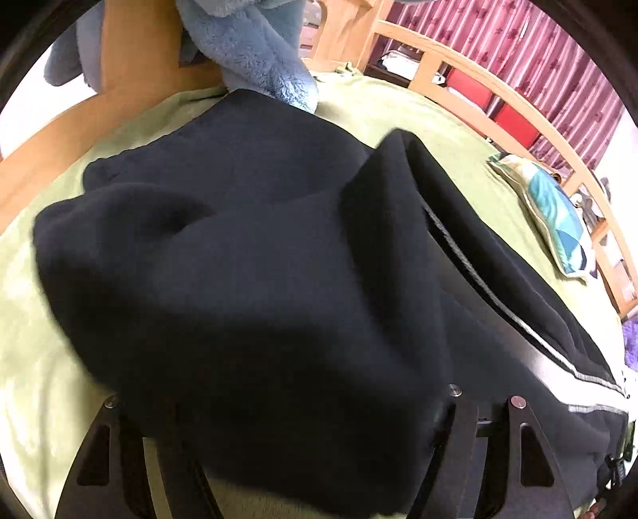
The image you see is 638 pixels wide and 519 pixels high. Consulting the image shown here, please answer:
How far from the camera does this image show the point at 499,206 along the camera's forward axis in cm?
31.7

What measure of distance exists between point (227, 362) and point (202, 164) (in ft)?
0.452

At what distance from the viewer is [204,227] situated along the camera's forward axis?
0.388ft

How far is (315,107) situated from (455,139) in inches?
16.54

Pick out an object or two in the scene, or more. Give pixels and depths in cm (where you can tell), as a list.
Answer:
- blue plush toy (255, 43)
- black pants (247, 279): 10.4 cm
- green blanket (36, 391)
- wooden bed rail (458, 100): 52.9 cm
- patterned cushion (558, 215)

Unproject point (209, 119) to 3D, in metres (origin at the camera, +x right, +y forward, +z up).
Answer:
(-0.099, 0.179, 0.148)

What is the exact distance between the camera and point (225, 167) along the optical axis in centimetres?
15.3

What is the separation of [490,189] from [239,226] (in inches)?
17.79

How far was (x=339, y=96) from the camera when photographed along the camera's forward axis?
0.390 m

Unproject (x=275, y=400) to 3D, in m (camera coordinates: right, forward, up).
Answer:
(-0.015, 0.084, -0.046)

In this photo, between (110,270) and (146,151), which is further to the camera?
(146,151)

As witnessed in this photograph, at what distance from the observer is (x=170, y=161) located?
14.4cm

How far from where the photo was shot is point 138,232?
105mm

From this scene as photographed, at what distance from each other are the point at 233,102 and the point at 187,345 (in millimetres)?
234

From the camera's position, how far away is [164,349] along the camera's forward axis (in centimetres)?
8.7

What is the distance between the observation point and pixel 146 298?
9.4cm

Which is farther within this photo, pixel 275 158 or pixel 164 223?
pixel 275 158

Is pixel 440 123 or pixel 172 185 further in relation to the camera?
pixel 440 123
